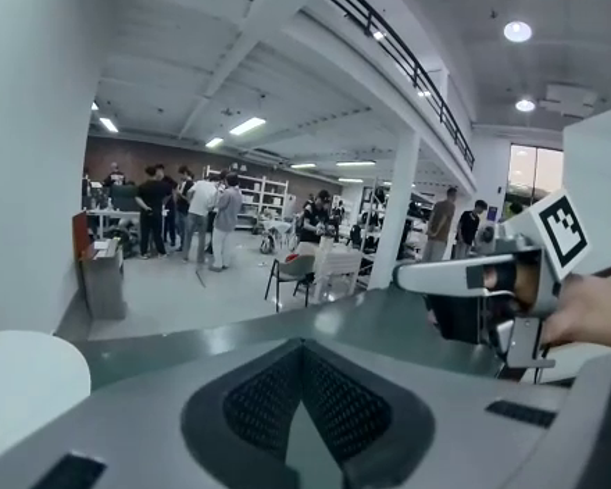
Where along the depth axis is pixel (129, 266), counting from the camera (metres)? 2.98 meters
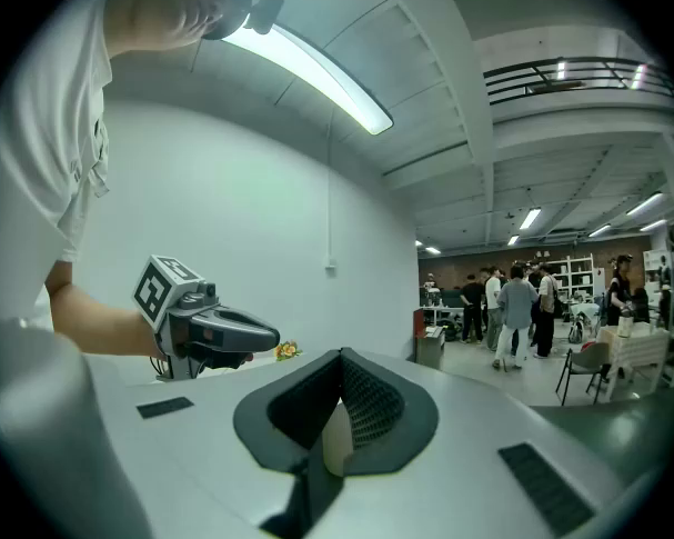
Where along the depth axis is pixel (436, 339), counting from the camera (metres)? 2.14 meters
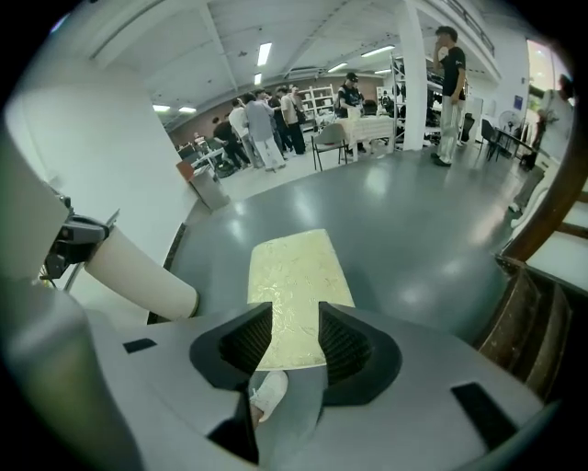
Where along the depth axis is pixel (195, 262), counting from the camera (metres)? 1.13 meters
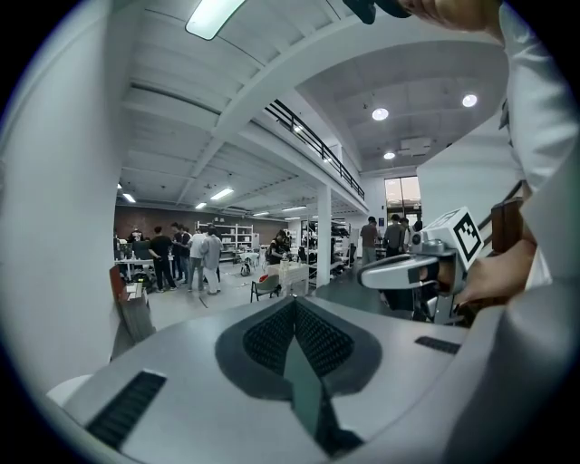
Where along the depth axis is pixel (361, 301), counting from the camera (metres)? 2.13 meters
